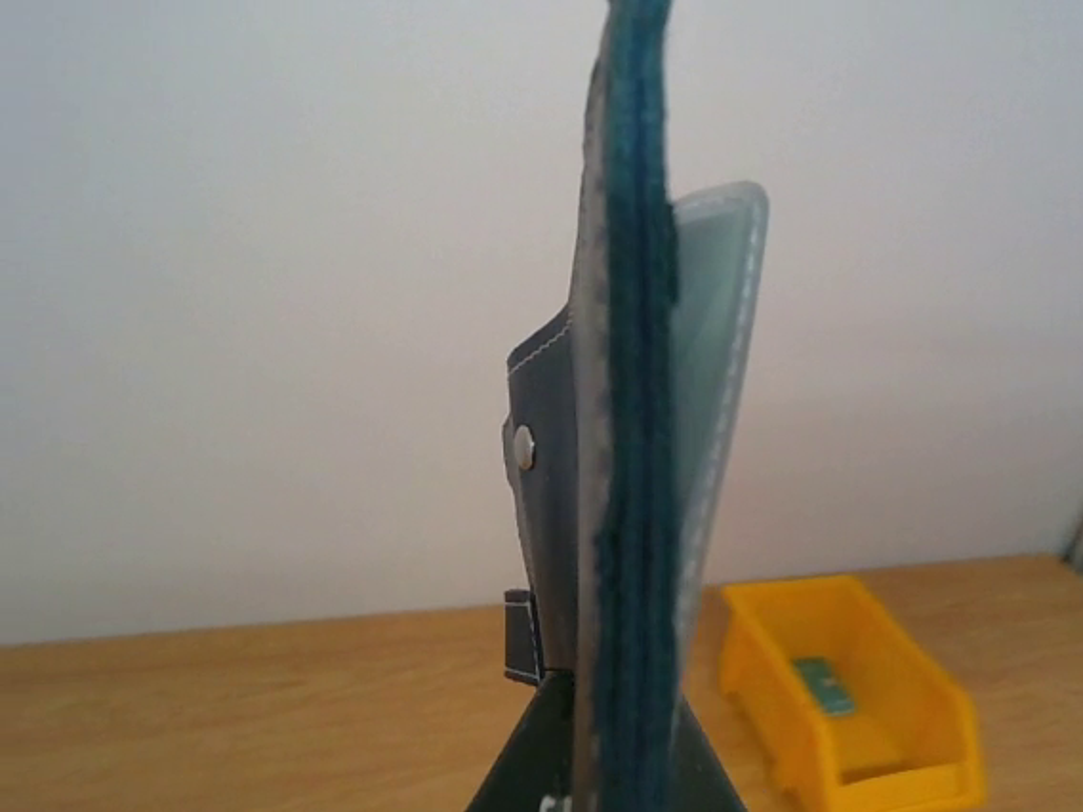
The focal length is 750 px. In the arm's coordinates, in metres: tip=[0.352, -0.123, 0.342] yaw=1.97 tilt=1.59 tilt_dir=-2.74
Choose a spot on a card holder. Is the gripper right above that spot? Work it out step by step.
Card holder: at (630, 477)
Going straight down, the gripper lands at: (609, 716)
Offset right in the image ~ -0.005 m (measured in the arm's xy plane; from this camera angle, the point appears right of the landing spot)
Offset up in the image ~ -0.011 m (measured in the arm's xy plane; from this camera angle, the point appears above the landing spot)
Image right, in the arm's axes = (cos(yaw), sin(yaw)) = (cos(1.97), sin(1.97)) = (-0.389, 0.921)
Image up, in the arm's axes = (-sin(yaw), cos(yaw)) = (-0.921, -0.389)
Move = offset right * image right + offset up * image up = -0.005 * (-0.389, 0.921) + (-0.011) * (-0.921, -0.389) = (0.012, 0.000) m
Goal = tip + move = (0.352, -0.123) + (0.012, 0.000) = (0.364, -0.123) m
Length of the move = sqrt(0.012**2 + 0.000**2) = 0.012 m
Lined up (within 0.02 m)? 0.012 < 0.02, so yes
